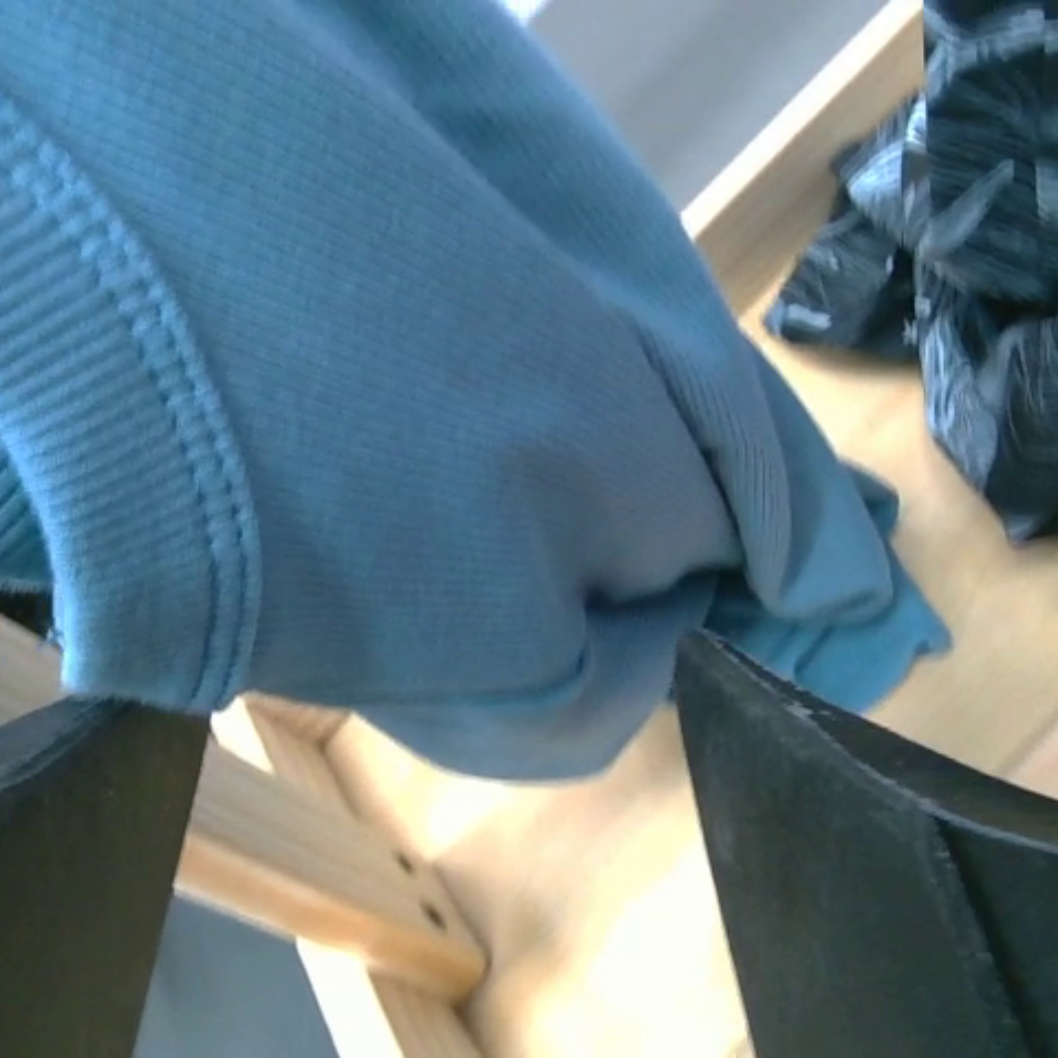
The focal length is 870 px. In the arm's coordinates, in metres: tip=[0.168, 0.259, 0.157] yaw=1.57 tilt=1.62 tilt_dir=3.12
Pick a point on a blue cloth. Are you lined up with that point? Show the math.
Blue cloth: at (276, 329)
Going straight down, the gripper lands at: (720, 903)
Error right in the image: about 0.023 m (as if seen from straight overhead; perspective puts the point's pixel left of the landing spot)
Error up in the image: about -0.007 m (as if seen from straight overhead; perspective puts the point's pixel above the landing spot)
Image right, in the arm's axes = (cos(yaw), sin(yaw)) = (cos(1.57), sin(1.57)) = (0.001, 1.000)
Image up, in the arm's axes = (-sin(yaw), cos(yaw)) = (-1.000, 0.001)
Move = error right * image right + error up * image up = 0.023 * (0.001, 1.000) + (-0.007) * (-1.000, 0.001) = (0.007, 0.023) m
New position = tip + move = (0.168, 0.259) + (0.007, 0.023) = (0.175, 0.282) m
Length of the move = sqrt(0.007^2 + 0.023^2) = 0.024 m
Lined up (within 0.02 m)? 0.024 >= 0.02, so no
